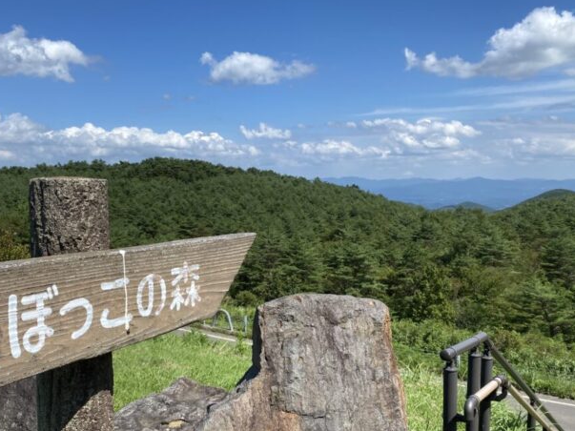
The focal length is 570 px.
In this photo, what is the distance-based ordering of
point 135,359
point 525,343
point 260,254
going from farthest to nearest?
1. point 260,254
2. point 525,343
3. point 135,359

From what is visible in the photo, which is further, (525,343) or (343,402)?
(525,343)

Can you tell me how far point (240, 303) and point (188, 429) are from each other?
1442 inches

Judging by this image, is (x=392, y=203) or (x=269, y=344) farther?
(x=392, y=203)

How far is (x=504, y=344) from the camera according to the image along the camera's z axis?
23.4m

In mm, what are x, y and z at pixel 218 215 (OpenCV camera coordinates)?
(-7189, -26, 59428)

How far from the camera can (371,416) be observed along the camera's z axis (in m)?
2.62

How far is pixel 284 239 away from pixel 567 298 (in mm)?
19813

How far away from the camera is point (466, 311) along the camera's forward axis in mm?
33517

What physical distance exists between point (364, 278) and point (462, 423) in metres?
33.1

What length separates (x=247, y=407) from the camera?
8.12ft

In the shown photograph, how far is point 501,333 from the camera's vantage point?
80.5 feet

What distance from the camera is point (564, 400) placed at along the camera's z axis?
15.8 meters

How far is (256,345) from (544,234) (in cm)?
4976

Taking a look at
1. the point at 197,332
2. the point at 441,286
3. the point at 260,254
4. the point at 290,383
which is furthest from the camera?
the point at 260,254

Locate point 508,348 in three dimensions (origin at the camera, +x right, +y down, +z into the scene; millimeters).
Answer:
(8614, 5211, 22609)

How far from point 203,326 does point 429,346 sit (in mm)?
8395

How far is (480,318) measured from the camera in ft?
106

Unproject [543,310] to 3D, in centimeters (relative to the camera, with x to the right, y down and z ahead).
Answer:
(1331, 498, 3044)

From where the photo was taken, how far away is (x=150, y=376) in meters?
7.02

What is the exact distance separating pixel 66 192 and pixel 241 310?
81.1 feet

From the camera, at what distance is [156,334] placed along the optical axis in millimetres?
1915

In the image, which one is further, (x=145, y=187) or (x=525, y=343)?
(x=145, y=187)
